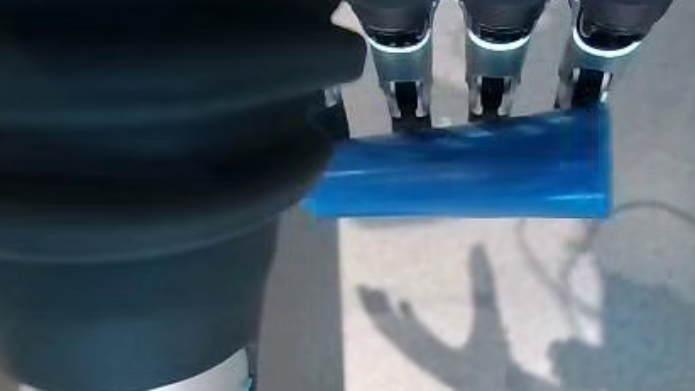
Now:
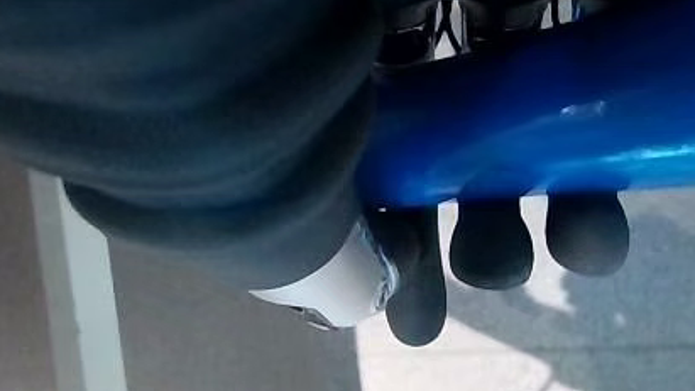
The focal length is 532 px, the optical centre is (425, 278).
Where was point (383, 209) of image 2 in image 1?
moved
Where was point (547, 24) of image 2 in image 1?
moved
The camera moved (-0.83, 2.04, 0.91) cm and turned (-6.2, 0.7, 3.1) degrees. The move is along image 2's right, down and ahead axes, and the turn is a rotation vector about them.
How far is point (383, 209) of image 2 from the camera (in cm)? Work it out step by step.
Same point in image 1: it moved, so can't triangulate
Depth ≈ 12.5 cm
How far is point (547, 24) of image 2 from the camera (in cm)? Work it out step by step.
Same point in image 1: it moved, so can't triangulate
Depth ≈ 10.5 cm
